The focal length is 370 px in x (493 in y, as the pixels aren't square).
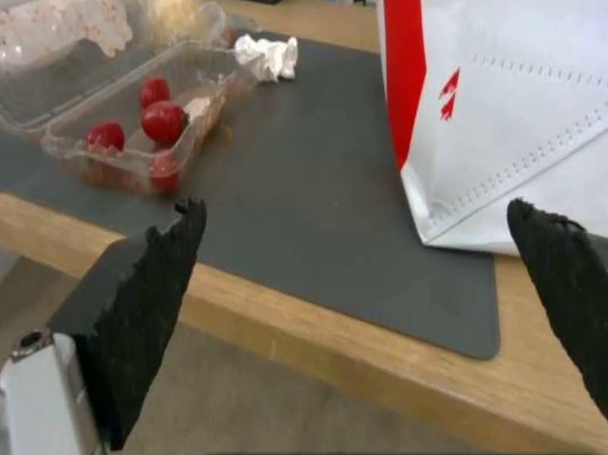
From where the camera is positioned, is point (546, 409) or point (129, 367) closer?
point (129, 367)

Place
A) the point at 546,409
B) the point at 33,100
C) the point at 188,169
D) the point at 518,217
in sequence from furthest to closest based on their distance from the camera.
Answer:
the point at 33,100
the point at 188,169
the point at 546,409
the point at 518,217

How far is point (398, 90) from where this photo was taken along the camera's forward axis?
0.252 metres

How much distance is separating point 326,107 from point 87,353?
1.097ft

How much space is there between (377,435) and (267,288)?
3.022ft

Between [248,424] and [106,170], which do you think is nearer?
[106,170]

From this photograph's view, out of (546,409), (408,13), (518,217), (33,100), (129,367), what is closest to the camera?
(129,367)

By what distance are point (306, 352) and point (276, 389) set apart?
945 mm

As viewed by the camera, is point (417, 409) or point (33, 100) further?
point (33, 100)

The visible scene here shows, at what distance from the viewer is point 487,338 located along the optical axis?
201 millimetres

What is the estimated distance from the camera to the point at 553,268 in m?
0.101

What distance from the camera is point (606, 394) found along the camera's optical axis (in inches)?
3.29

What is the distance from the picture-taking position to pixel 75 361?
0.240ft

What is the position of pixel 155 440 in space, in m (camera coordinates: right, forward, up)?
(-0.379, 0.992, -0.412)

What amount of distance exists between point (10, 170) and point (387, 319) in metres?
0.278

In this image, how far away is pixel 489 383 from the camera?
7.30 inches

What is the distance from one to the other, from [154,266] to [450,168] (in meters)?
0.184

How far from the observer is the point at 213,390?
1.087 m

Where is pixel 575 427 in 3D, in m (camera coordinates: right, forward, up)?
(0.131, 0.172, -0.073)

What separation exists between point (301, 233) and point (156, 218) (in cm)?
9.8

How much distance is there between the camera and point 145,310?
0.299ft

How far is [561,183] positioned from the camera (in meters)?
0.208

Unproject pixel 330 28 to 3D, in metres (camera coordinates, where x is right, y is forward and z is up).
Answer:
(0.044, 0.594, 0.243)
